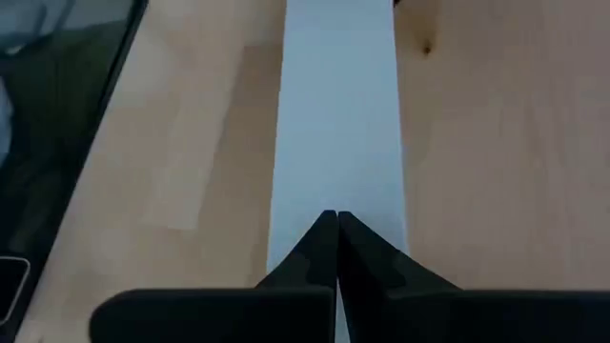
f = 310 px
which is deeper point (275, 283) or point (241, 133) point (241, 133)
For point (86, 216) and point (298, 273), whose distance to the camera is larger? point (86, 216)
Which is at a greater distance from the camera, point (485, 240) or point (210, 43)? point (210, 43)
Camera distance of point (108, 285)? Measure in m. Digits only. 0.189
Point (86, 216) and point (298, 273): distance? Measure in m. Digits only. 0.209
how far between point (485, 240) and point (108, 285)
Measure in m. Digits only. 0.212
